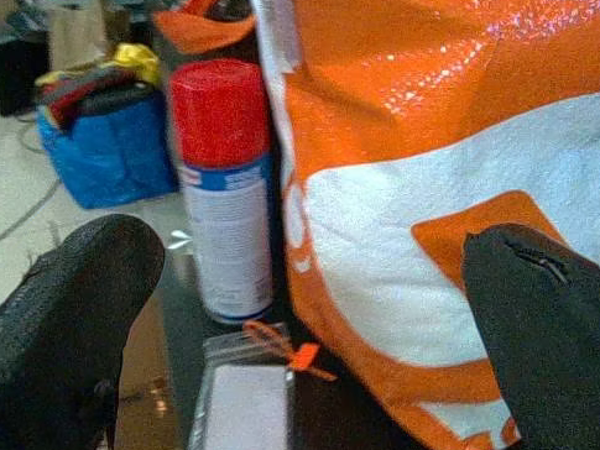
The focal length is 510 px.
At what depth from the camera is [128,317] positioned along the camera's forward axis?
3.38 inches

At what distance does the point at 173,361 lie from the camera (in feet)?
1.27

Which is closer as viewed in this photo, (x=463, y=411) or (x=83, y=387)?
(x=83, y=387)

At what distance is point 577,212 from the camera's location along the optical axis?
0.21m

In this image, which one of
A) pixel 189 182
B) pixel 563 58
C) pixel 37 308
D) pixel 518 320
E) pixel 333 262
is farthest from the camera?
pixel 189 182

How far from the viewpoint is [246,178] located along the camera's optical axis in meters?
0.32

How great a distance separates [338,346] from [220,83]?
6.79 inches

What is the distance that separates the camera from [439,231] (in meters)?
0.22

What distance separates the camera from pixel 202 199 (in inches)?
12.79

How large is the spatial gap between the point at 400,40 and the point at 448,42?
1.8cm

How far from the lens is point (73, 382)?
0.07m

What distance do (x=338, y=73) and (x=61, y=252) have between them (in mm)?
159

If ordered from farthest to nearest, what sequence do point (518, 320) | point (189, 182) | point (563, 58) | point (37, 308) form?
point (189, 182)
point (563, 58)
point (518, 320)
point (37, 308)

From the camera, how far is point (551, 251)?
8.3 centimetres

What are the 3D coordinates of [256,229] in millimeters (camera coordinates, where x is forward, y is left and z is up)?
(344, 31, -3)

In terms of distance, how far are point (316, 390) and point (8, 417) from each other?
0.33 m

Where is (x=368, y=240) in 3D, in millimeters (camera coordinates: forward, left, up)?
(236, -31, -7)

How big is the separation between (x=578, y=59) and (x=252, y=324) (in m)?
0.28

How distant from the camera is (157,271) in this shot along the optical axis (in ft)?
0.33

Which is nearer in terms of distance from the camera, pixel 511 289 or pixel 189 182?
pixel 511 289

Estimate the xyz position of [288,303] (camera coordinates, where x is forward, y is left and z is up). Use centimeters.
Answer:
(41.1, 1.0, -6.4)
